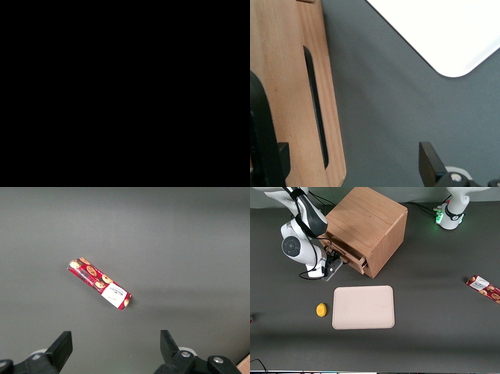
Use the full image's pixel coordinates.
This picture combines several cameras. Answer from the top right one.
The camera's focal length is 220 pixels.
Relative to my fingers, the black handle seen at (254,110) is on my left.
